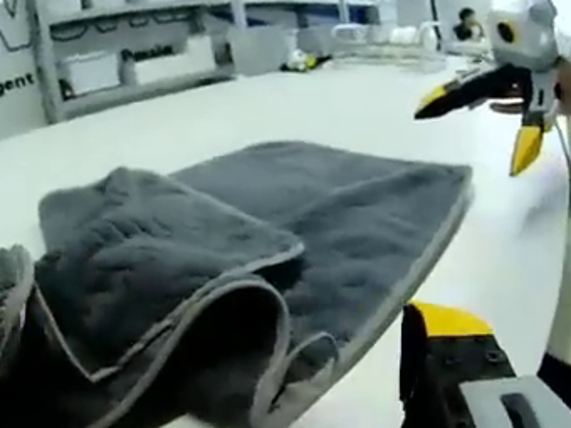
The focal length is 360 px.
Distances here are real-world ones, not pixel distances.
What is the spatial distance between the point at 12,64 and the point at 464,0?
20.955 ft

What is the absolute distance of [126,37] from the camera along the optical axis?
8.053ft

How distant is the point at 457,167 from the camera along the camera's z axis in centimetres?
37.4

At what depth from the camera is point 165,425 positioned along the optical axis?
0.481ft

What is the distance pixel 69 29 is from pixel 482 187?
286.6 centimetres

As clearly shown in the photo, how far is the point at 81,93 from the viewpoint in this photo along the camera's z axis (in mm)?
2010

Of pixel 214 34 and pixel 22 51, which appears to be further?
pixel 214 34

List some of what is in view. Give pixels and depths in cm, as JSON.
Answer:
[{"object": "dark grey towel", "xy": [321, 224], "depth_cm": 29.9}]

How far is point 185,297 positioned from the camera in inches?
7.20

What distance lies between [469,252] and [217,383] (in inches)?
8.23

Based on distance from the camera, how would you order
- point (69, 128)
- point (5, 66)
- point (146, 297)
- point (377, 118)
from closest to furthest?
1. point (146, 297)
2. point (377, 118)
3. point (69, 128)
4. point (5, 66)

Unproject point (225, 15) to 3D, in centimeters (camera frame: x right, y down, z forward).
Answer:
(-50.9, -191.5, 304.7)

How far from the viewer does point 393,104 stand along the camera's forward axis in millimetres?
705

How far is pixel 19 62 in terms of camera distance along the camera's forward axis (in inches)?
73.53

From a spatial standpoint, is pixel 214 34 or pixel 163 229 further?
pixel 214 34

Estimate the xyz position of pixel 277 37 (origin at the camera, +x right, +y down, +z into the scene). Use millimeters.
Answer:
(-10, -1299, 2435)

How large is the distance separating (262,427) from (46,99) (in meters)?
2.74

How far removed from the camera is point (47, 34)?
1.51 m
